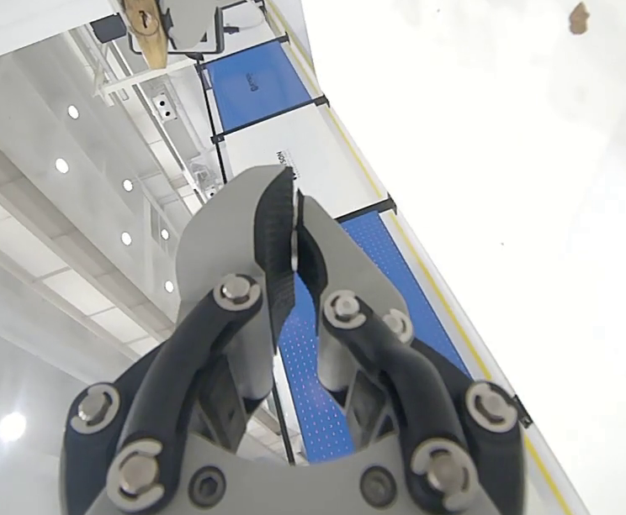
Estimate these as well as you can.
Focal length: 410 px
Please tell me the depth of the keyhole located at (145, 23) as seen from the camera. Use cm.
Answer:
The depth is 15.4 cm.
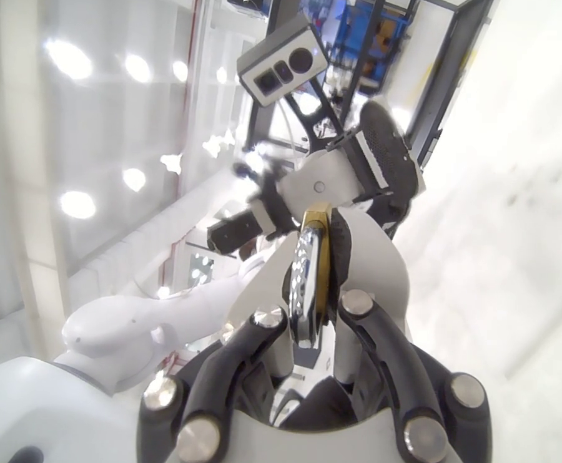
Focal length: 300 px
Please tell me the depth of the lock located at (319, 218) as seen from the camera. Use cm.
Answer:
The depth is 11.8 cm.
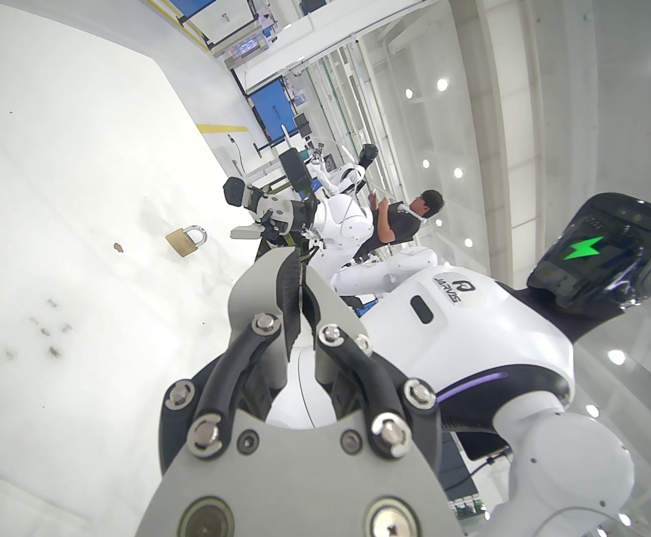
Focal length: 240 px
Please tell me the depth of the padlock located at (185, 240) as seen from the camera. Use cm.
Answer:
The depth is 41.3 cm.
